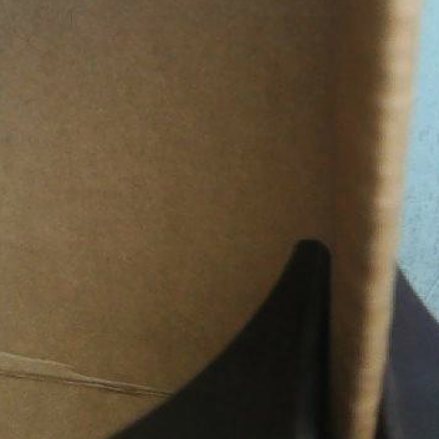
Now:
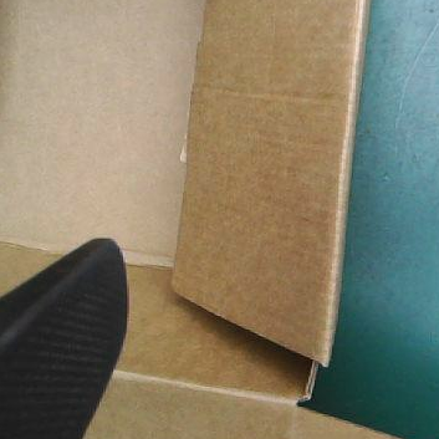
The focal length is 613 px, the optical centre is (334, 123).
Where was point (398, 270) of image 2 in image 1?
out of view
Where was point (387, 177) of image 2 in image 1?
hidden
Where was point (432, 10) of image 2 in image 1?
out of view
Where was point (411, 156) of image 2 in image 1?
hidden
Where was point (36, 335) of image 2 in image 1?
on the gripper
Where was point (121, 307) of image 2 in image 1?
on the gripper
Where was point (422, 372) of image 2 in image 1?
out of view
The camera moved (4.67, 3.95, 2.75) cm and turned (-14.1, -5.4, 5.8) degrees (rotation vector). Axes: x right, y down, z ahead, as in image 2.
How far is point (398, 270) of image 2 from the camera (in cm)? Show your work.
Match in image 1: out of view, so can't triangulate
Depth ≈ 31.7 cm
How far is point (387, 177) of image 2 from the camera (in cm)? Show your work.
Match in image 1: hidden, so can't triangulate
Depth ≈ 32.2 cm
